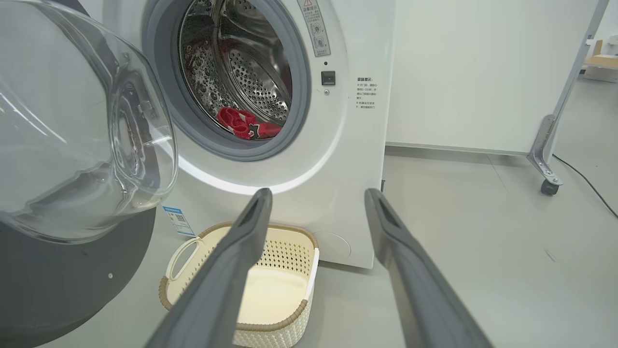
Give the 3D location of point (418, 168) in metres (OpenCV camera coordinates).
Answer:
(0.420, -0.014, 0.906)

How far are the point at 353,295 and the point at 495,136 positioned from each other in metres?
0.774

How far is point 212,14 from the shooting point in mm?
615

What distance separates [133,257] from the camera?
323 mm

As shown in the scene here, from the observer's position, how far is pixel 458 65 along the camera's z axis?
0.756 m

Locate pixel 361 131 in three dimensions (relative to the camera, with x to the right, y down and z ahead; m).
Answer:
(0.080, -0.062, 0.357)

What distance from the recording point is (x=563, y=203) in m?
0.687

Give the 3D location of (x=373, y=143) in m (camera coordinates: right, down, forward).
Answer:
(0.099, -0.044, 0.363)

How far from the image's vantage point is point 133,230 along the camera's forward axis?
0.335 meters

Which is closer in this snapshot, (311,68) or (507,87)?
(311,68)

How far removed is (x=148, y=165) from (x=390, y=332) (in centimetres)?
49.0

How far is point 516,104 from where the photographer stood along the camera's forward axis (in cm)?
76.5

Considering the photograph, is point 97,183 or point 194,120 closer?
point 97,183

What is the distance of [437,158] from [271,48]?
0.753 meters

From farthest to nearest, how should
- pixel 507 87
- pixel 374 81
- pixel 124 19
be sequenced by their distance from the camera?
pixel 507 87 → pixel 124 19 → pixel 374 81

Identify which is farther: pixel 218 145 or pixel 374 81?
pixel 218 145

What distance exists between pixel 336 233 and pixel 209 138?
0.324 metres

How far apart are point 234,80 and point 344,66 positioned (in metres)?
0.505

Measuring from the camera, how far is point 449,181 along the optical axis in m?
0.822

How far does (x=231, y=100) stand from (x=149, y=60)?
33.3 cm

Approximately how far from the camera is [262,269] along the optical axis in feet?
1.859

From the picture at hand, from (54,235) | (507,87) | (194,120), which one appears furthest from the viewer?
(507,87)

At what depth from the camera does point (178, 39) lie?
44.5cm
